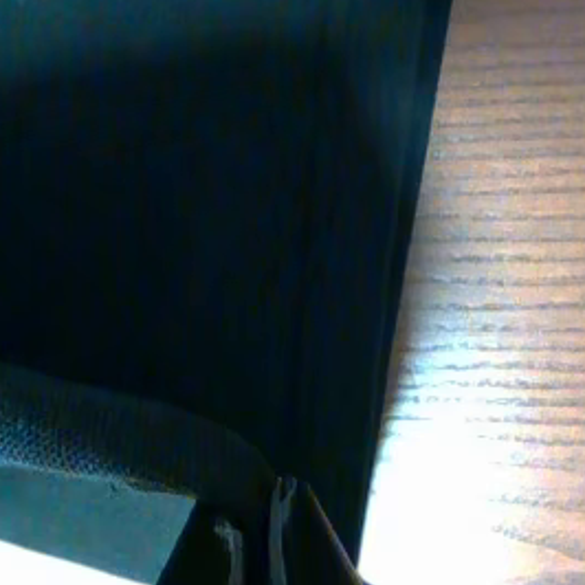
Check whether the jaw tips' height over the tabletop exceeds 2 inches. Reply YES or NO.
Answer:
YES
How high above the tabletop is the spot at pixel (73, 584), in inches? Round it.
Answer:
It's 0 inches up.
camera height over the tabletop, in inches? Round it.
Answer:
It's 6 inches up.
